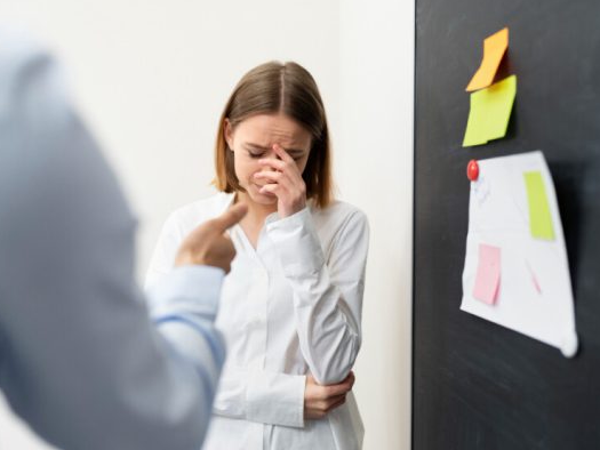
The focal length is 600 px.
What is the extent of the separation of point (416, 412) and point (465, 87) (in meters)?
0.83

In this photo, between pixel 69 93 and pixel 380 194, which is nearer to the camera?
pixel 69 93

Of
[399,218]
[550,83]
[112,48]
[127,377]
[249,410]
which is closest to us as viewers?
[127,377]

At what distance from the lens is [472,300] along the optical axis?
115cm

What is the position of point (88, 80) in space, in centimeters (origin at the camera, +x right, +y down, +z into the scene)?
(-82, -56, 231)

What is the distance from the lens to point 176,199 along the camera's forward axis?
7.79ft

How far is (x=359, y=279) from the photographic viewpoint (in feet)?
4.65

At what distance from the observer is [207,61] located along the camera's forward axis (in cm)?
235

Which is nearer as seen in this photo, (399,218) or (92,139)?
(92,139)

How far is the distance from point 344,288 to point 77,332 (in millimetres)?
1008

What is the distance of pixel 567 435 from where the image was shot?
0.84 metres

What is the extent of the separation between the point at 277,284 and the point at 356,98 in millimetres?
994

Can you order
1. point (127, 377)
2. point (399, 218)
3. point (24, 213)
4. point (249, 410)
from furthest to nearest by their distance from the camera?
point (399, 218)
point (249, 410)
point (127, 377)
point (24, 213)

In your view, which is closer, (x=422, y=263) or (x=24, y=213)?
(x=24, y=213)

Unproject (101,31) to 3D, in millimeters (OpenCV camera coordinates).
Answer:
(-765, -745, 2306)

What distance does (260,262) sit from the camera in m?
1.44

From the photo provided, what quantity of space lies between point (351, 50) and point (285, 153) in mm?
981

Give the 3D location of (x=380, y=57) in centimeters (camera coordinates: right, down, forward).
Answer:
(25, -52, 188)

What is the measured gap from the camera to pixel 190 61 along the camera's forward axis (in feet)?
7.69

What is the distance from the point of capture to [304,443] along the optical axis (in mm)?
1332

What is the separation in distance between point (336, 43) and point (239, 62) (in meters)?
0.39

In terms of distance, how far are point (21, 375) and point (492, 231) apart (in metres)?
0.81

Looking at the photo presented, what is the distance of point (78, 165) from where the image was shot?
1.35ft
